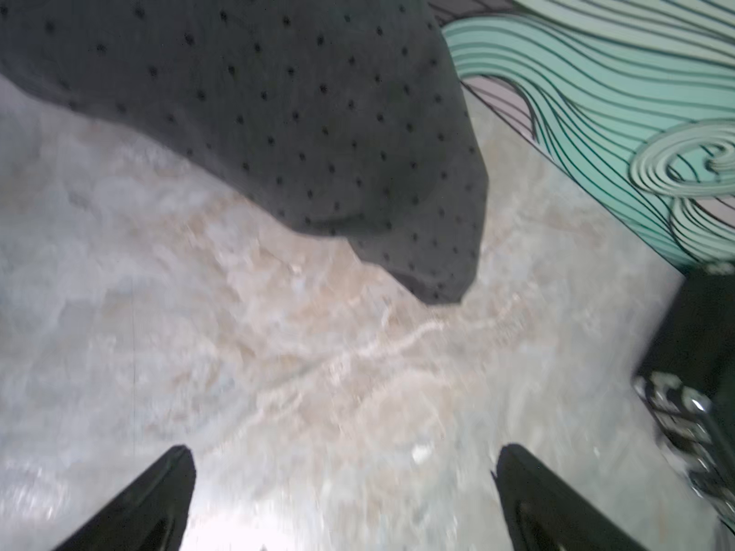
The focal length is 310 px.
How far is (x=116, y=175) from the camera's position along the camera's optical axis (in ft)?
0.617

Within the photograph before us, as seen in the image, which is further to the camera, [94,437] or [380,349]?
[380,349]

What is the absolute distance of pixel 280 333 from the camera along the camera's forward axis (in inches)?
9.16

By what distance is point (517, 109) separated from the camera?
0.323 metres

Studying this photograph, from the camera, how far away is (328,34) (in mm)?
167

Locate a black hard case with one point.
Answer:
(720, 357)

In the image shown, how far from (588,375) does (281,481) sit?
36.0 centimetres

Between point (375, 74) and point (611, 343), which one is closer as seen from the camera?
point (375, 74)

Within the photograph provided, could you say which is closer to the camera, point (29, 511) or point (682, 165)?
point (29, 511)

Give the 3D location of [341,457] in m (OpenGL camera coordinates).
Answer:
(-0.023, -0.141, -0.254)

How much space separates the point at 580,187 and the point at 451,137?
258 millimetres

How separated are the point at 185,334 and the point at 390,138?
185mm

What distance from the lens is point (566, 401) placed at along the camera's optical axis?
14.41 inches

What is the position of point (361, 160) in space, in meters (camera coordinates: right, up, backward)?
(-0.005, 0.069, -0.199)

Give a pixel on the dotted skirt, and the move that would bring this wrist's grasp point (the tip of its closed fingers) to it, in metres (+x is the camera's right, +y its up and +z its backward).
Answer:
[291,120], offset (-0.038, 0.135, -0.081)

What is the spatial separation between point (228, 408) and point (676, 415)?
48.3 centimetres

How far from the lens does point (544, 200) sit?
35.3 cm

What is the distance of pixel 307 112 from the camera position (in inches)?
6.99

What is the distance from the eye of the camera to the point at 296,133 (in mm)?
180
